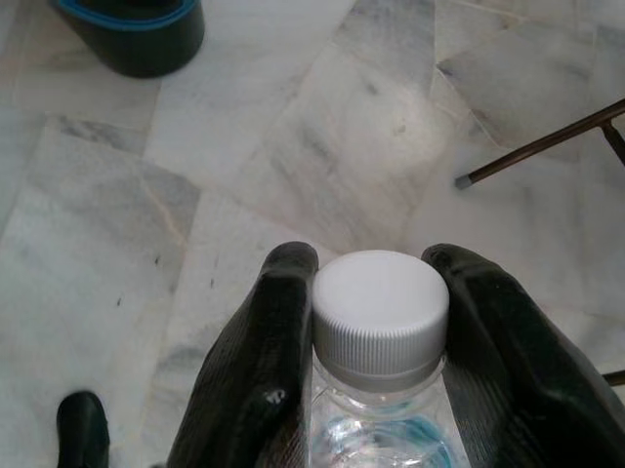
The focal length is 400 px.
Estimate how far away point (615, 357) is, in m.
0.798
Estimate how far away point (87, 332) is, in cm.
68.2
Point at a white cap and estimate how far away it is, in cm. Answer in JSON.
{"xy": [381, 301], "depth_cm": 7.7}
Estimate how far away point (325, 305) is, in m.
0.077
